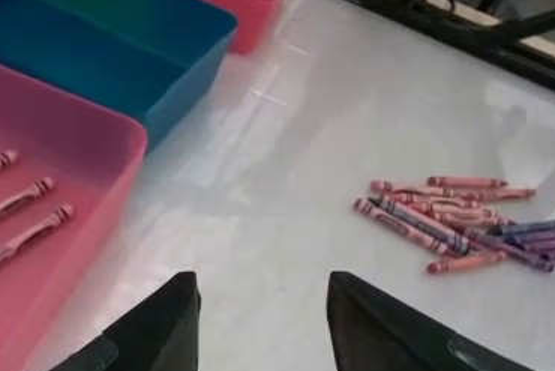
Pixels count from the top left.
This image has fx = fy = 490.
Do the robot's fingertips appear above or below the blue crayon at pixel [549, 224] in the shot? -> Below.
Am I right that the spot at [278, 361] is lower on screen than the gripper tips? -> Yes.
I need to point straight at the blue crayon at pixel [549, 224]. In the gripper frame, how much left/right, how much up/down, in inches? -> 11.4 inches to the right; 4.1 inches down.
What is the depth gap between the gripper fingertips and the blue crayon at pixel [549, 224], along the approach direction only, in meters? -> Approx. 0.311 meters.
